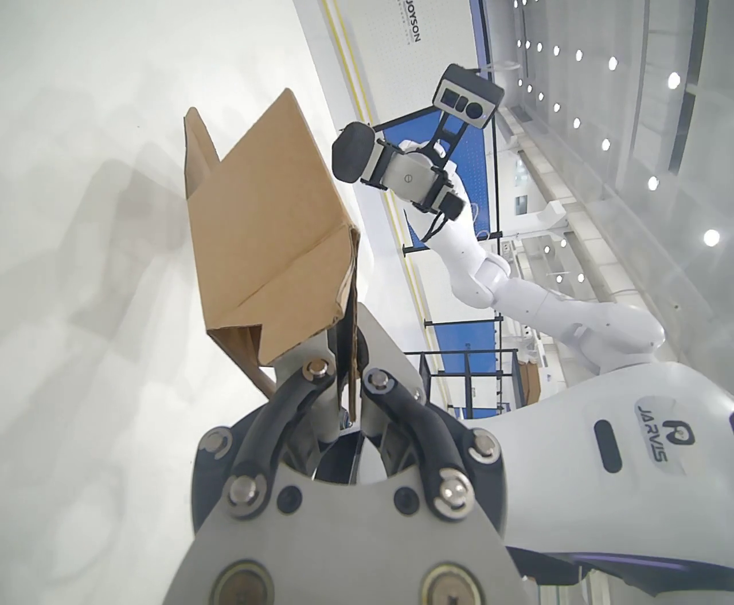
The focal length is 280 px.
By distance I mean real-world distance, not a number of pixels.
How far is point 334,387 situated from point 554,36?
725.2cm

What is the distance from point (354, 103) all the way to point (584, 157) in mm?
4801

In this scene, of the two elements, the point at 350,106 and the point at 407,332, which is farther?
the point at 407,332

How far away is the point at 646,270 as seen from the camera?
3.790 metres

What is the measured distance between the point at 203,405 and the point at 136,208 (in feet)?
0.591

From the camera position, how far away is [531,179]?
5.307m

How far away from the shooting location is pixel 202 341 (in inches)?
10.21

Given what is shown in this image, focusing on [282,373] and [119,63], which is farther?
[119,63]

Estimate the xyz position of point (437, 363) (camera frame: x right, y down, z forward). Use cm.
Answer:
(119.2, 77.8, 377.7)

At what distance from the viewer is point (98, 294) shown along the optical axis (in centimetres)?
18.3

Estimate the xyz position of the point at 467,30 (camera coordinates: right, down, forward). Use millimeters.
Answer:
(898, -2135, 1959)

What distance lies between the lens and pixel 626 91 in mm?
3403

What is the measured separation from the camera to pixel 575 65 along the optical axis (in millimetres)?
4111

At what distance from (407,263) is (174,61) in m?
3.599

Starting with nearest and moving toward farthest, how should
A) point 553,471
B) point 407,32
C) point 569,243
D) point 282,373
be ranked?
point 282,373 < point 553,471 < point 407,32 < point 569,243

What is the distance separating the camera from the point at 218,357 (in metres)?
0.276

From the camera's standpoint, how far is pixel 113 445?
18.2 cm

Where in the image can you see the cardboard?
[268,240]
